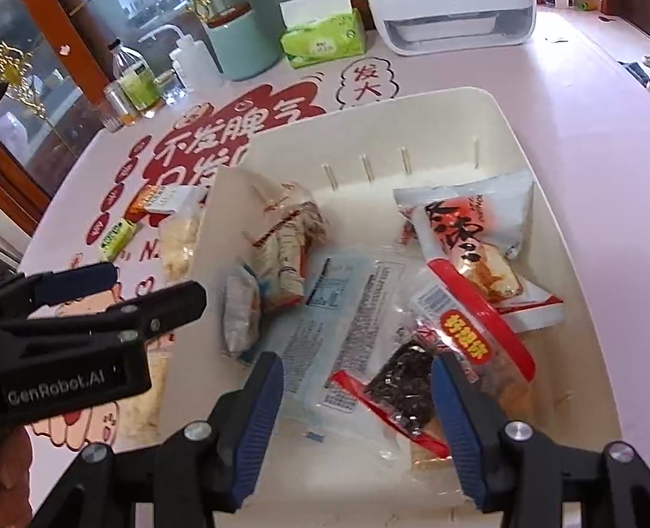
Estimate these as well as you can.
If you measured from the camera, would point (141, 349) or the red-topped packet at (466, 341) be closer? Point (141, 349)
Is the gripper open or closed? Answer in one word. Open
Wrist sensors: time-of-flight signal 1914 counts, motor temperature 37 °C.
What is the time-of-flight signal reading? The time-of-flight signal reads 1914 counts.
Point (323, 40) to the red-topped packet at (466, 341), how far? 54.2 centimeters
Estimate the camera's range to point (156, 310). 13.7 centimeters
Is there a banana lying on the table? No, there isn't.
Which would the camera see as farther away: point (119, 306) or point (503, 248)? Point (503, 248)
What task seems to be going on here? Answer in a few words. Sorting packaged snacks
